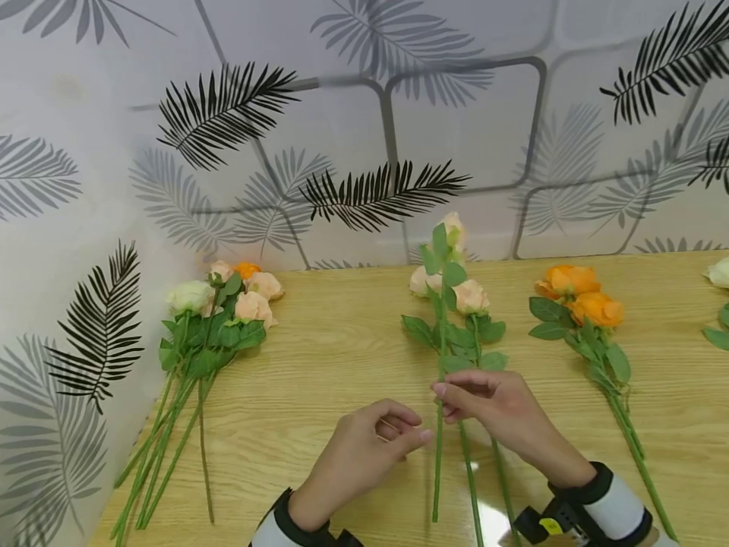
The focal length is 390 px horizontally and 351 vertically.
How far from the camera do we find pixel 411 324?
25.33 inches

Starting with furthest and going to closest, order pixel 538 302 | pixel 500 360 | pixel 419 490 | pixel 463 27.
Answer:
1. pixel 538 302
2. pixel 500 360
3. pixel 419 490
4. pixel 463 27

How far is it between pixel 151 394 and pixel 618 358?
2.296ft

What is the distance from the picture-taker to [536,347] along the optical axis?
599mm

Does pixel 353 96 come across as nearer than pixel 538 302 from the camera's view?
Yes

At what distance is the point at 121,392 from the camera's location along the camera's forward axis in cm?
54.4

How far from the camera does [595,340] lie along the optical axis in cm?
56.1

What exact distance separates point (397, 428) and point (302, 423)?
191 millimetres

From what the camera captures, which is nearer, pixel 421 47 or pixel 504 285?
pixel 421 47

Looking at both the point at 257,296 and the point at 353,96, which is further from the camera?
the point at 257,296

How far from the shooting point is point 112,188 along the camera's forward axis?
0.567 m

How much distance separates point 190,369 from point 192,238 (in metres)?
0.268

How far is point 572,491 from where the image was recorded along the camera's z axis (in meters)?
0.337

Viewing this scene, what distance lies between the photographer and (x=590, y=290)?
2.005 feet

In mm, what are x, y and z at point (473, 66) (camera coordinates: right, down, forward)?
(129, -269, 461)

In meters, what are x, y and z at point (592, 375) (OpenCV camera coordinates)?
(0.315, 0.156, 0.537)

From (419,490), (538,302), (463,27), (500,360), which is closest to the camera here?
(463,27)

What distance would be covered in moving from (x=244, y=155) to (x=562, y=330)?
571 millimetres

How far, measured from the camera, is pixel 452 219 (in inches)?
20.41

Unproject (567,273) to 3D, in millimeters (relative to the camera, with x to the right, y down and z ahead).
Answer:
(331, 0, 637)

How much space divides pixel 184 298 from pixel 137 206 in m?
0.179

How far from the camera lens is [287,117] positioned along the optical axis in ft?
1.760

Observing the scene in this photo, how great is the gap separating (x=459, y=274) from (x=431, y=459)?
0.270 meters
